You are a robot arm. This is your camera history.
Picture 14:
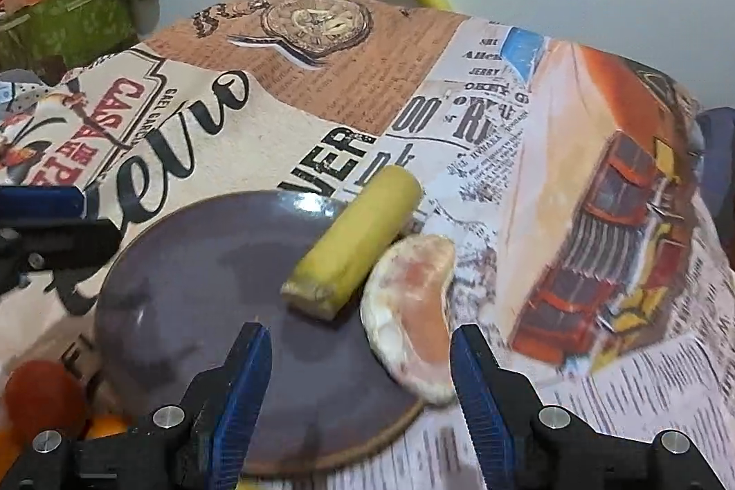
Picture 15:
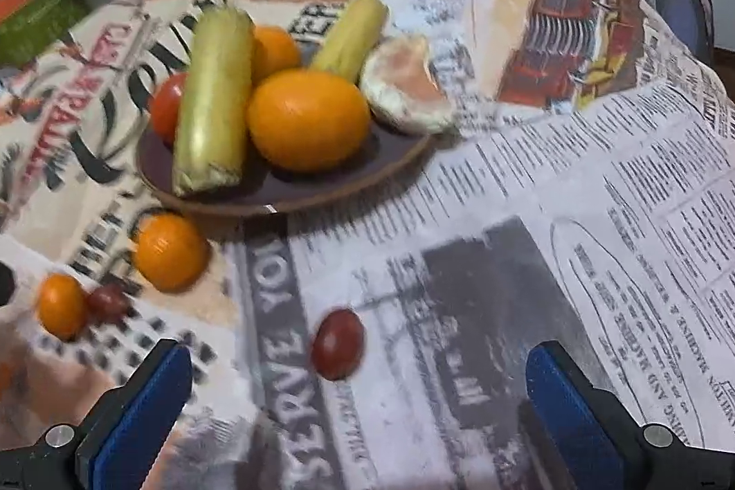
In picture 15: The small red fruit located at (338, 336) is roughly 2.1 cm across.
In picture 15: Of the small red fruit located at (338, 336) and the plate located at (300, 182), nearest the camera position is the small red fruit.
